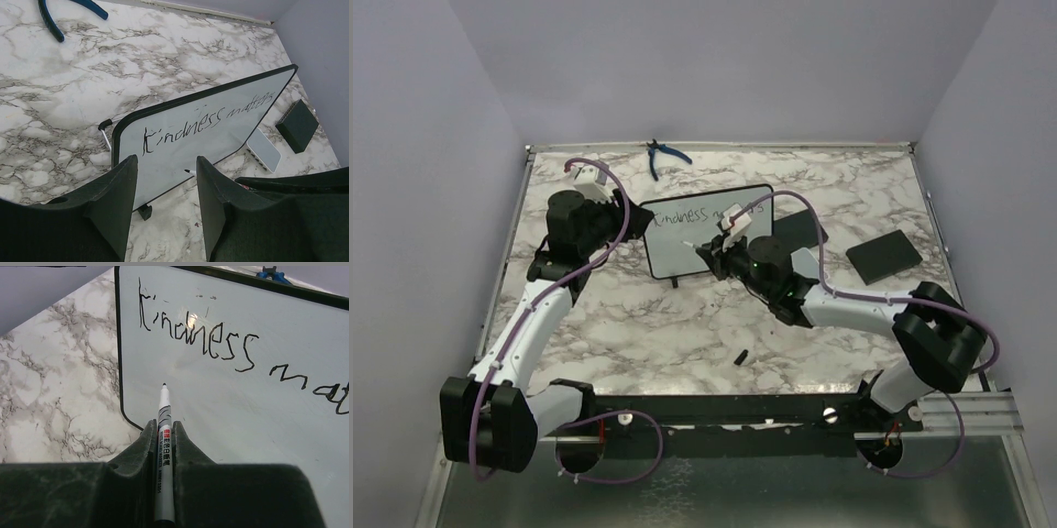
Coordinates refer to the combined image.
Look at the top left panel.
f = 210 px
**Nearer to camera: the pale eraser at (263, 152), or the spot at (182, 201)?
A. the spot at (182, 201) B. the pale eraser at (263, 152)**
A

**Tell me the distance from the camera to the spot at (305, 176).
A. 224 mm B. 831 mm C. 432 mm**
A

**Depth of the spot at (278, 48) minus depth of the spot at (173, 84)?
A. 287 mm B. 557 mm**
A

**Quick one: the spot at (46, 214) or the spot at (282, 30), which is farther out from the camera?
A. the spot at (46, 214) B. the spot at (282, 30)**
B

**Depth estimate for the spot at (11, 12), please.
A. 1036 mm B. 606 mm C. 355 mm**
C

